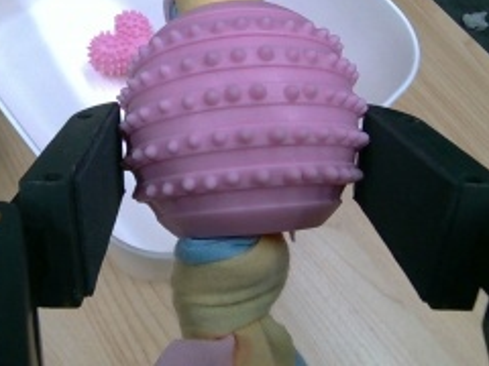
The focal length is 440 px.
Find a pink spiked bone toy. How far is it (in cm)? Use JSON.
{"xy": [243, 106], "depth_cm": 8.4}
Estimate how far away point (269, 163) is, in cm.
8.3
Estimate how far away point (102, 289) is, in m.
0.284
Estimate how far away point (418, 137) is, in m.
0.084
